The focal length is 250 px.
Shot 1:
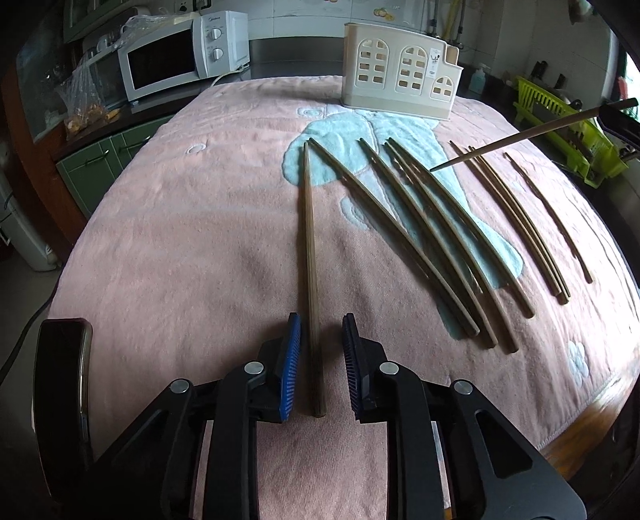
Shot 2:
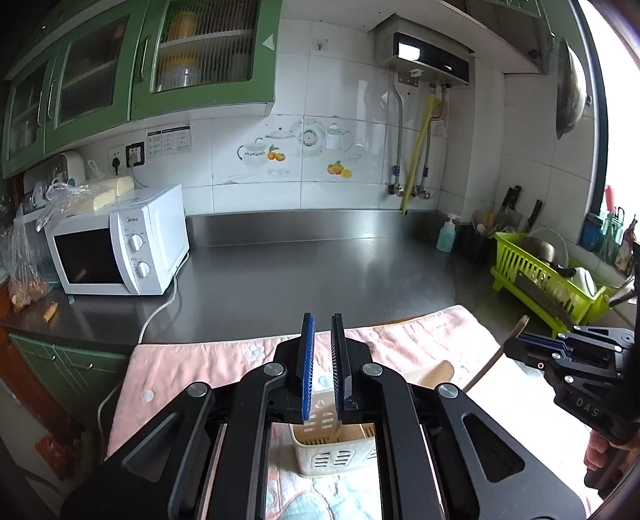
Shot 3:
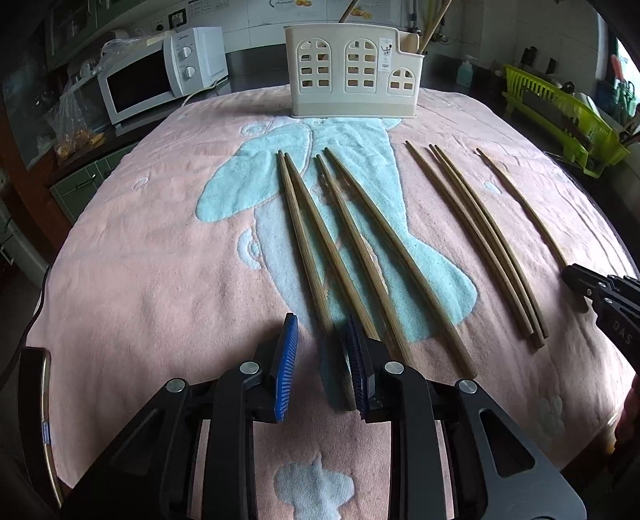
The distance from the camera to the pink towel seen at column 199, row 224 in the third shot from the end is 16.7 cm.
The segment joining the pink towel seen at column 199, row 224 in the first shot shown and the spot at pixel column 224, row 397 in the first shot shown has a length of 14.0 cm.
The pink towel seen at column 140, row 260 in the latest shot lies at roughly 15.6 cm from the camera.
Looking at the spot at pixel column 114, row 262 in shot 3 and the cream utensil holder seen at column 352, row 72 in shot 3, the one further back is the cream utensil holder seen at column 352, row 72 in shot 3.
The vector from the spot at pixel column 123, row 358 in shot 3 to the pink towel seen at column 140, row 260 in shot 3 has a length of 8.0 cm.
